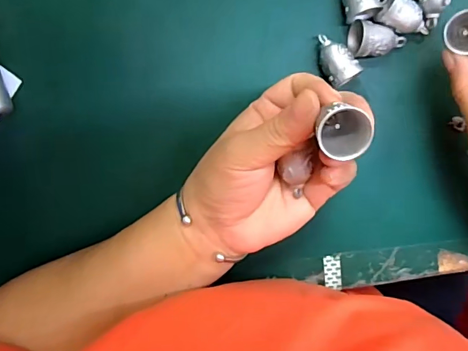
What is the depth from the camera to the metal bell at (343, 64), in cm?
29.8
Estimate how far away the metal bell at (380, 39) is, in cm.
29.8
